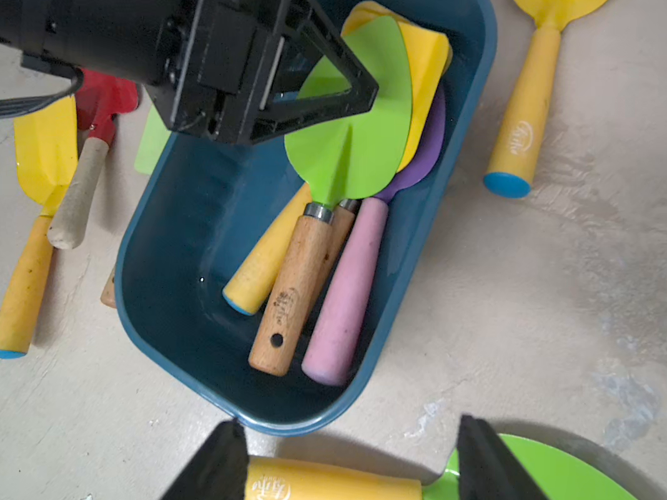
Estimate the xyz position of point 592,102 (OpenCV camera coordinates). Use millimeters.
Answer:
(158, -84, 245)

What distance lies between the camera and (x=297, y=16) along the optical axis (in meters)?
0.165

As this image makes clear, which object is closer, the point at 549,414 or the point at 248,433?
the point at 549,414

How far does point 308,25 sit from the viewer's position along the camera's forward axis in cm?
16.8

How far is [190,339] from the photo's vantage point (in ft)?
0.869

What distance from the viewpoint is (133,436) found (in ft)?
1.025

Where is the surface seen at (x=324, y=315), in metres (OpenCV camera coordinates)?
(-0.005, 0.033, 0.238)

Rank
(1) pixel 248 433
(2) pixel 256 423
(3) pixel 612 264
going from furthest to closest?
(1) pixel 248 433
(3) pixel 612 264
(2) pixel 256 423

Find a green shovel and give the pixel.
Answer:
[355, 122]

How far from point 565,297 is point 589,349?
1.07 inches

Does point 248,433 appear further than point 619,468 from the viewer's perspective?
Yes

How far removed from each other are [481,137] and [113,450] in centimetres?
32.3

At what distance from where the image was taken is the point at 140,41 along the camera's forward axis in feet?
0.501

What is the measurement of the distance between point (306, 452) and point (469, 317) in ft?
0.410

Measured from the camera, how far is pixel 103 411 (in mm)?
324

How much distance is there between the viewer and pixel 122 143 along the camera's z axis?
363mm

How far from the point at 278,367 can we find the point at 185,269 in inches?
3.86

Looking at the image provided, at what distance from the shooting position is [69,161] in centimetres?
35.8
